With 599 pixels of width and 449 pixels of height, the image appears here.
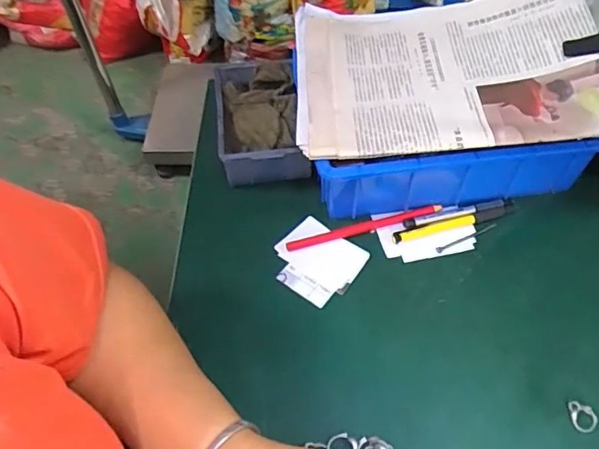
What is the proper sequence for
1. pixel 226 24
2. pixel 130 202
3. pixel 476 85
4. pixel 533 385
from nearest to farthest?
pixel 533 385
pixel 476 85
pixel 130 202
pixel 226 24

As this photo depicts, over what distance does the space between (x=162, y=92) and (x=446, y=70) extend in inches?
55.43

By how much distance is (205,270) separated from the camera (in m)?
0.499

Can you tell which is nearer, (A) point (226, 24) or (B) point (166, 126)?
(B) point (166, 126)

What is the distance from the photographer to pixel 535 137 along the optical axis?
41.6cm

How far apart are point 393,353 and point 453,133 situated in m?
0.201

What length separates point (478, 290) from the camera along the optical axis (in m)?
0.464

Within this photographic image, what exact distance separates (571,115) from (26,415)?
45.0 cm

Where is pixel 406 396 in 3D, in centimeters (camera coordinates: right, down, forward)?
(8.9, 14.4, 41.2)

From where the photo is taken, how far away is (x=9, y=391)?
9.34 inches

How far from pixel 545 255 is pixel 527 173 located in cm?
8.5

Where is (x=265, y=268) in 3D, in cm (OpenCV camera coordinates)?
(-3.3, 4.3, 48.9)

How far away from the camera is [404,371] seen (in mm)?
423

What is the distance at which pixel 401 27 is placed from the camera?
0.532 metres

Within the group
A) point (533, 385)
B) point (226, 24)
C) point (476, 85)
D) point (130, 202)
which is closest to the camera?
point (533, 385)

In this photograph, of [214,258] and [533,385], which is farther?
[214,258]

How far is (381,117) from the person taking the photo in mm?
457

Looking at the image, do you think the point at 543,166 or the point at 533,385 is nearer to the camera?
the point at 533,385

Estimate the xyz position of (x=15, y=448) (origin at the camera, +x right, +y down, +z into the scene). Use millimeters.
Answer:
(-126, 100, 232)

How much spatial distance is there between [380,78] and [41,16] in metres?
2.079

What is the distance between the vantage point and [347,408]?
415 millimetres

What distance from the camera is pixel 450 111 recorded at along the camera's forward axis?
1.483ft

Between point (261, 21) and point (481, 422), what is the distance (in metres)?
1.685
